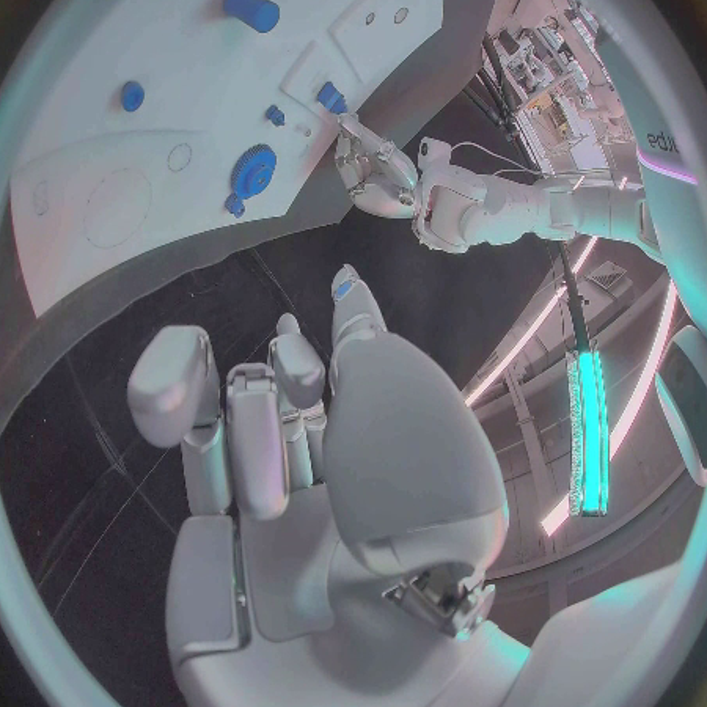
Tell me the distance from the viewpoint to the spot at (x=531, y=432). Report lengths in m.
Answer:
It's roughly 1.916 metres from the lens.
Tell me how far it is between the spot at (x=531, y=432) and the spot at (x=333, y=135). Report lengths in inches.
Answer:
Roughly 113.4 inches in a straight line.
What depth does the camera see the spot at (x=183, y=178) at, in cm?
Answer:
Around 13.3 centimetres.
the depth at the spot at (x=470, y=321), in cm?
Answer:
Depth: 115.3 centimetres.
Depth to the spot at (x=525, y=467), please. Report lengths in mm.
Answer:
About 2143 millimetres from the camera.
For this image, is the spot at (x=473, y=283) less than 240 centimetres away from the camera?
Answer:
Yes.
